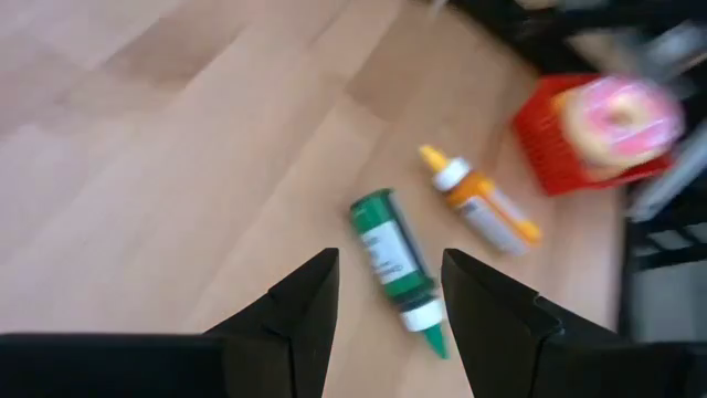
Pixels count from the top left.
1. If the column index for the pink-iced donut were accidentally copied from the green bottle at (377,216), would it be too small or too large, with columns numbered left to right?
too small
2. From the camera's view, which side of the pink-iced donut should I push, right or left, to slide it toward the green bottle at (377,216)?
right
